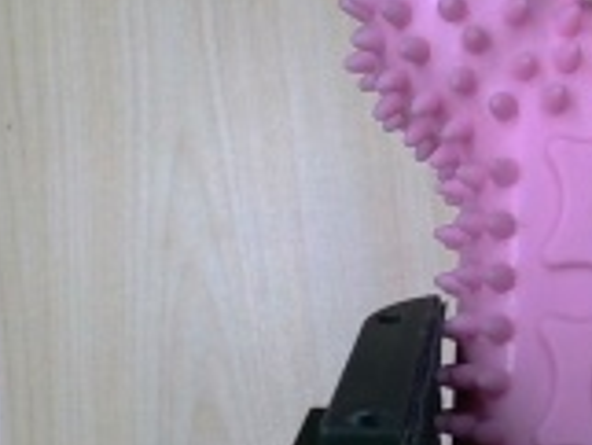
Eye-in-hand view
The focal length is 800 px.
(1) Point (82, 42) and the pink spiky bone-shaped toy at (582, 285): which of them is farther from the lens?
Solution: Point (82, 42)
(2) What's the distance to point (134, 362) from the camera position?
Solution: 10.3 inches
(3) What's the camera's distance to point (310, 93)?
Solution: 10.5 inches
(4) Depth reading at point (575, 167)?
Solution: 2.9 inches
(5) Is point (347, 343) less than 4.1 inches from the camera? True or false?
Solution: False
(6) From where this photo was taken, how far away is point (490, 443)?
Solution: 2.9 inches
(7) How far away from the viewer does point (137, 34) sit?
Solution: 11.6 inches
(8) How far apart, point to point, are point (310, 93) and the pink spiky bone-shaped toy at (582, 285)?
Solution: 7.9 inches
